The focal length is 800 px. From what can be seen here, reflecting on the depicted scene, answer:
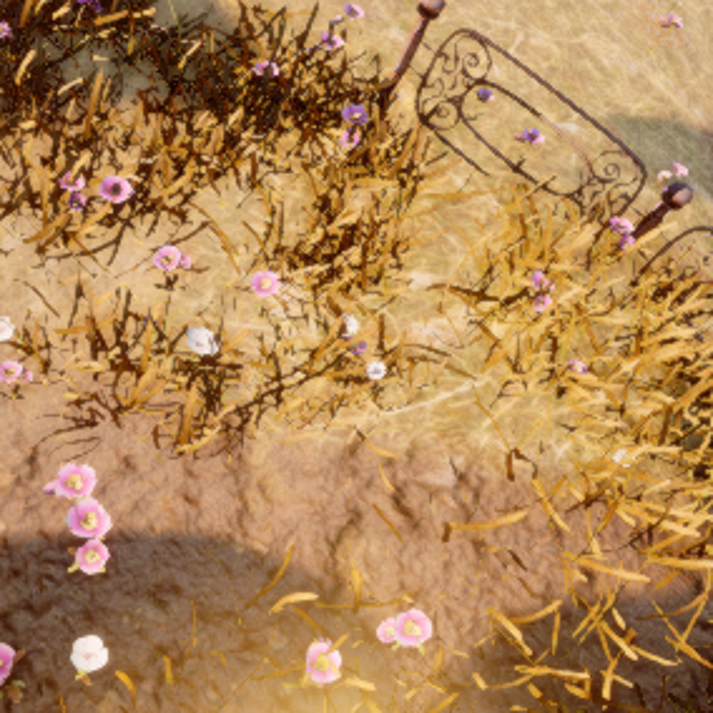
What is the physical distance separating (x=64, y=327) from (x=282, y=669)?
2.18m

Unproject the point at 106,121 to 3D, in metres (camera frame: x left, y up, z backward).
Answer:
(1.50, 1.39, -4.72)

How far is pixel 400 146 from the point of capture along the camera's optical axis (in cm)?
530

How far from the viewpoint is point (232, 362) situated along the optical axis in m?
4.21

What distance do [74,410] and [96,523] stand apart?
0.92 m

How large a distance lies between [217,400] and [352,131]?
211 cm

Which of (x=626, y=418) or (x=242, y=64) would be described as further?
(x=242, y=64)

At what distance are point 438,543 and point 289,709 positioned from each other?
3.35 feet

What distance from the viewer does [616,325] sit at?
5.15 m

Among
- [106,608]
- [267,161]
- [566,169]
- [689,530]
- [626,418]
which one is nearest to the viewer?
[106,608]

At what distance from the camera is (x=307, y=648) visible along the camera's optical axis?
3.53m

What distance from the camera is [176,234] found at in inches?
188

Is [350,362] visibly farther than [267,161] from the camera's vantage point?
No

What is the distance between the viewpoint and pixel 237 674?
3.39 m

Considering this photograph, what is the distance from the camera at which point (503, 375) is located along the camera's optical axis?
167 inches

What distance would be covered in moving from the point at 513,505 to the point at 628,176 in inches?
143

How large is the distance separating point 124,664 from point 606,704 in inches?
80.3

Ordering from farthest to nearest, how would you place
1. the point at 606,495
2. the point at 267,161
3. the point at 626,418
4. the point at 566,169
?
the point at 566,169 > the point at 267,161 > the point at 626,418 > the point at 606,495

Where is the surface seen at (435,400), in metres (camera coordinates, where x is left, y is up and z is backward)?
(-0.40, -0.24, -4.28)

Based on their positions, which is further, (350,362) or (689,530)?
(350,362)

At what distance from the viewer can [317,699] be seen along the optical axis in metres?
3.42

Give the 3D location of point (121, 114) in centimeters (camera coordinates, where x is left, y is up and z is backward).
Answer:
(142, 145, -479)

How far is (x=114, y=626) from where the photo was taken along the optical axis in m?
3.39
